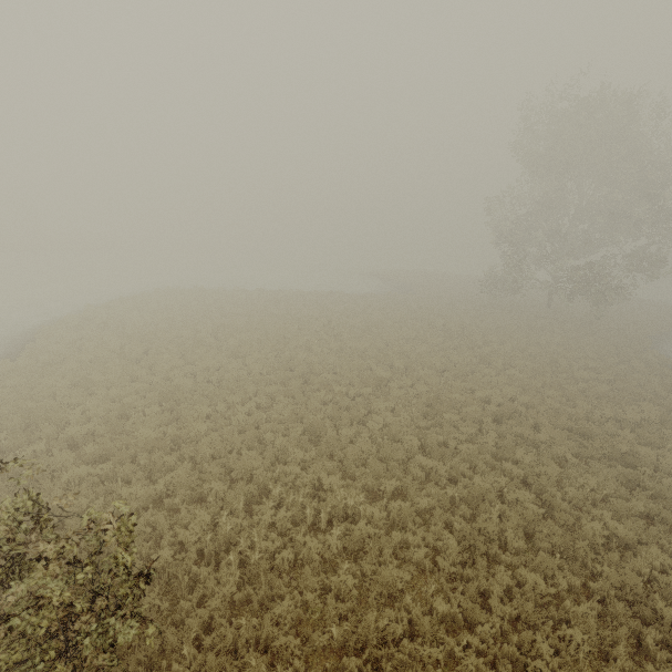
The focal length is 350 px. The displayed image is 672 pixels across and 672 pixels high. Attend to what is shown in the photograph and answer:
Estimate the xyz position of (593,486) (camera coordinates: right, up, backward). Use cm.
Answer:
(805, -472, -1115)

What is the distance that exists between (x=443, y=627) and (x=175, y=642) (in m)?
4.88

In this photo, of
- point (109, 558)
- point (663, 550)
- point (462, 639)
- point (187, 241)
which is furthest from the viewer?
point (187, 241)

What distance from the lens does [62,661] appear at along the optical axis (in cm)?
474

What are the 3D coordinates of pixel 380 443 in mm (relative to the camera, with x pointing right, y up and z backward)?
(1548, -3792, -12460)

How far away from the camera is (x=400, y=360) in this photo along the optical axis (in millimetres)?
18698

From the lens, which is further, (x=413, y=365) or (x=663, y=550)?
(x=413, y=365)

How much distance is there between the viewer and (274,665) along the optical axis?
628 centimetres

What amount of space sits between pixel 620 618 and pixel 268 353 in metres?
16.2

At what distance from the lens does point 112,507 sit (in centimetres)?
888

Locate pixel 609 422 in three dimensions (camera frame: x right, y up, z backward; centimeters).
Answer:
(1117, -355, -1463)

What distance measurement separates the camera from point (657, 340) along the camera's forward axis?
28.4 m

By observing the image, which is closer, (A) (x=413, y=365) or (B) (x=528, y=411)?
(B) (x=528, y=411)

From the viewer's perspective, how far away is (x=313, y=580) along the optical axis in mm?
7576

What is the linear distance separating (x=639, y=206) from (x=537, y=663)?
29939mm

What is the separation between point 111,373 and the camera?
15666 millimetres

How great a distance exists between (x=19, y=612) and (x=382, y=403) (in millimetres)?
11829

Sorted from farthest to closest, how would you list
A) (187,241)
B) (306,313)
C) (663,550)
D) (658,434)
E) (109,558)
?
(187,241)
(306,313)
(658,434)
(663,550)
(109,558)

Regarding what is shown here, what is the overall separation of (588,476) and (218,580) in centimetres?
1136

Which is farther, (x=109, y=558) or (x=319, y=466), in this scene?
(x=319, y=466)

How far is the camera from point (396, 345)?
21490 millimetres
